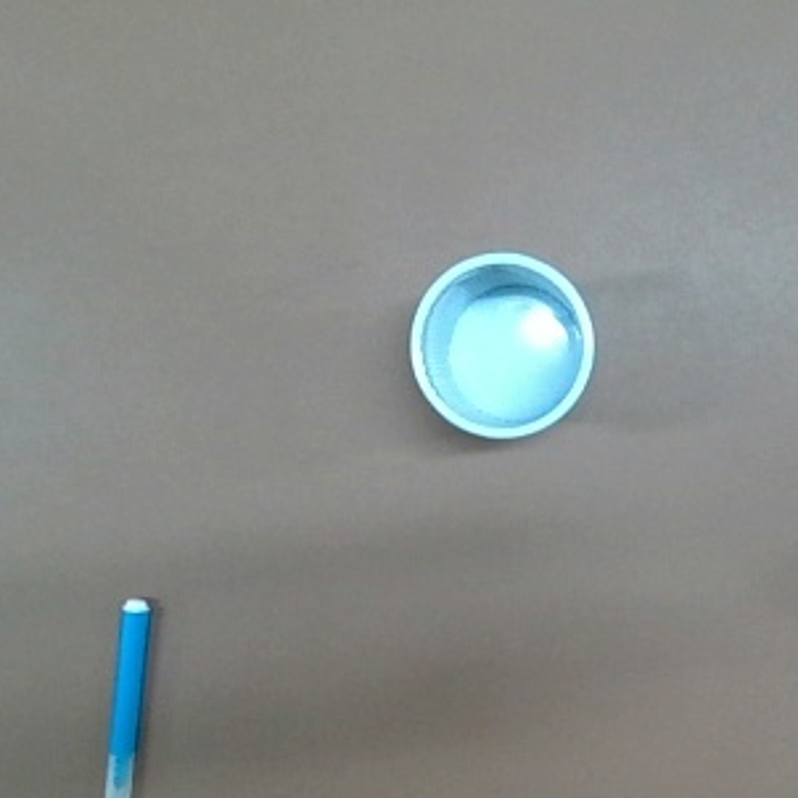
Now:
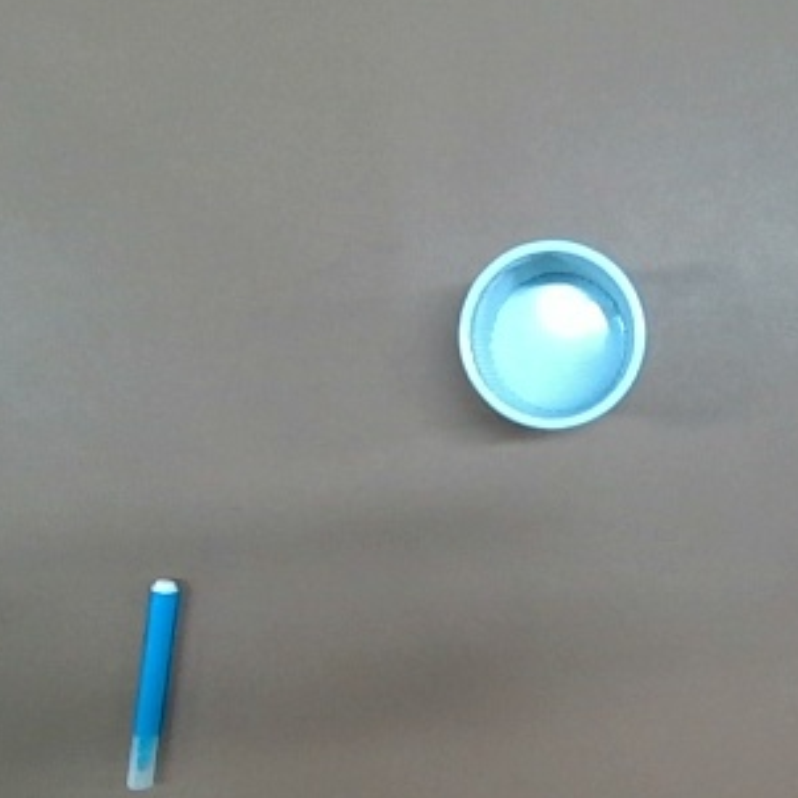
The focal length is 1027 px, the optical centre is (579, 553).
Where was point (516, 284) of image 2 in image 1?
[471, 297]
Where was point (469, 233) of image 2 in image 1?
[424, 249]
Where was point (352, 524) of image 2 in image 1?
[319, 538]
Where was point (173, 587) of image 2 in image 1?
[143, 606]
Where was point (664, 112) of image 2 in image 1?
[612, 123]
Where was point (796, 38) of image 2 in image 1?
[740, 47]
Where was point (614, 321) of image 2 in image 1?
[571, 330]
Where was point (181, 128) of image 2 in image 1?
[138, 154]
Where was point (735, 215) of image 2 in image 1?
[686, 222]
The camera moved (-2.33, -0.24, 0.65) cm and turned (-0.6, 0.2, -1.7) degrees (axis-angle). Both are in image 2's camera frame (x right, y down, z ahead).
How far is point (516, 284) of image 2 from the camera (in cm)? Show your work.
In image 1: (471, 297)
Lens distortion: small
Corrected for the turn = (471, 297) rotated by (0.6, -0.2, 1.7) degrees = (475, 282)
Shift in x = 475 - 516 = -41 px
Pixels from centre = 475 - 579 = -104 px
Depth = (focal length × move right - pixels from centre × move ahead) / shift = (1027 × (-2.33) - (-104) × 0.65) / (-41) = (-2392.91 - (-67.6)) / (-41) = -2325.31 / (-41) = 56.7 cm
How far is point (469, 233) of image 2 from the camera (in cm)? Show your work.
In image 1: (424, 249)
Lens distortion: small
Corrected for the turn = (424, 249) rotated by (0.6, -0.2, 1.7) degrees = (429, 233)
Shift in x = 429 - 469 = -40 px
Pixels from centre = 429 - 579 = -150 px
Depth = (focal length × move right - pixels from centre × move ahead) / shift = (1027 × (-2.33) - (-150) × 0.65) / (-40) = (-2392.91 - (-97.5)) / (-40) = -2295.41 / (-40) = 57.4 cm
